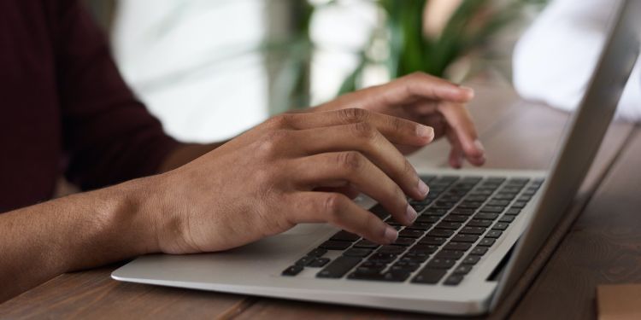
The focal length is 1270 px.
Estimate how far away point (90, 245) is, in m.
0.960
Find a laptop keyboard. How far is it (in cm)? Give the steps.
Location: (431, 235)
Opposite edges: (287, 276), (541, 183)
Span in pixels = sqrt((541 - 287)**2 + (276 - 183)**2) = 270 px
Physical span ~ 19.8 cm
Depth = focal length * physical span / span in pixels = 1270 * 19.8 / 270 = 93.1 cm
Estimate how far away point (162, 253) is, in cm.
96.4
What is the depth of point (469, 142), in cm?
120.5
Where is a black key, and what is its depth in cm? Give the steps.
Location: (338, 267)
Opposite edges: (317, 276), (360, 258)
Span in pixels = sqrt((360 - 317)**2 + (276 - 258)**2) = 47 px
Physical span ~ 3.2 cm
Depth = focal length * physical span / span in pixels = 1270 * 3.2 / 47 = 86.5 cm
